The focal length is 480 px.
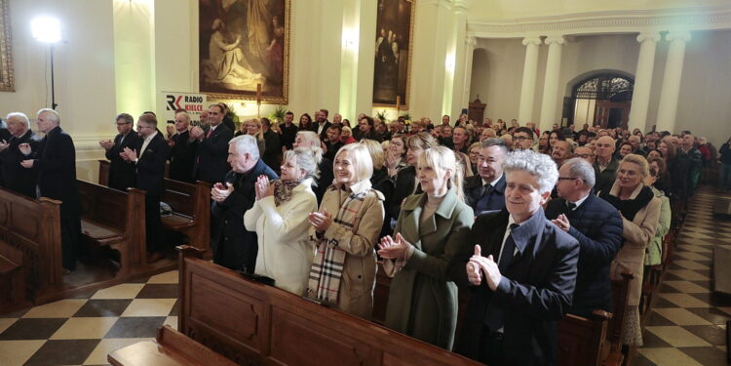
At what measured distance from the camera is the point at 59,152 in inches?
201

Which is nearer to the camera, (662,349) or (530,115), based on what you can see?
(662,349)

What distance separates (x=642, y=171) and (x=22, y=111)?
28.1ft

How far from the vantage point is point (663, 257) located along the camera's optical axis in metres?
5.55

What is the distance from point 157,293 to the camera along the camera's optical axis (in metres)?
5.05

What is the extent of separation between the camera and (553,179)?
2.18m

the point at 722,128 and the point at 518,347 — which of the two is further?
the point at 722,128

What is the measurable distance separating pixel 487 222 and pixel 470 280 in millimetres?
395

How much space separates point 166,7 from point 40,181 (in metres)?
4.90

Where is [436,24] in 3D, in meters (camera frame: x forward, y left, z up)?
(17.19, -2.54, 5.68)

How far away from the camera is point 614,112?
20250 millimetres

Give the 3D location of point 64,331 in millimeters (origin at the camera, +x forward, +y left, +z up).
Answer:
(4137, 2605, -1283)

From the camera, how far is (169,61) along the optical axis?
29.5 ft

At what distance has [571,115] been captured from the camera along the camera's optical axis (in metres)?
21.0

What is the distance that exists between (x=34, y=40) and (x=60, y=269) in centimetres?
465

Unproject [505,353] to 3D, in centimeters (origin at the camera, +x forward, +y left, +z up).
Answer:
(215, -63, -77)

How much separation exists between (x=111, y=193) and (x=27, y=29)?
385 cm

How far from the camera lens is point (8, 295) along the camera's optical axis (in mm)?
4473

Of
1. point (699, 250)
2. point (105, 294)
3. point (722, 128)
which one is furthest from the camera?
point (722, 128)

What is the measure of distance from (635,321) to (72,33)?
8.45 metres

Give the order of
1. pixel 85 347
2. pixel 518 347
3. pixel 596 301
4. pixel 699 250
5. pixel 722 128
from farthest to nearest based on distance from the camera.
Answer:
pixel 722 128
pixel 699 250
pixel 85 347
pixel 596 301
pixel 518 347

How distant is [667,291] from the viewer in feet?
19.9

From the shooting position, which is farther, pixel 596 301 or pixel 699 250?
pixel 699 250
